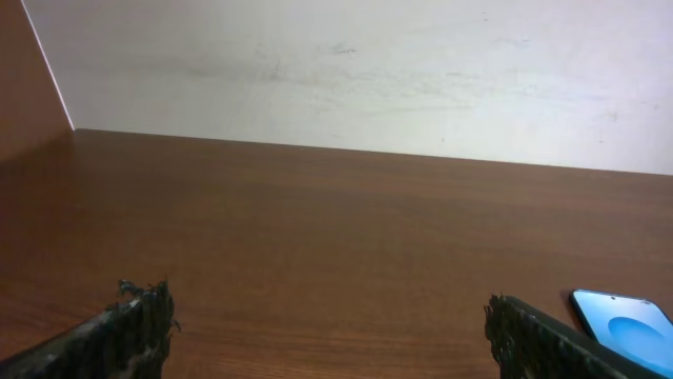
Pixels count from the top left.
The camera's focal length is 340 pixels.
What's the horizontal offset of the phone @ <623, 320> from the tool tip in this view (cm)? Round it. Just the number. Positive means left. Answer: -26
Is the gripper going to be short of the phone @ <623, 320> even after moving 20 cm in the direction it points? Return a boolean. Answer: False
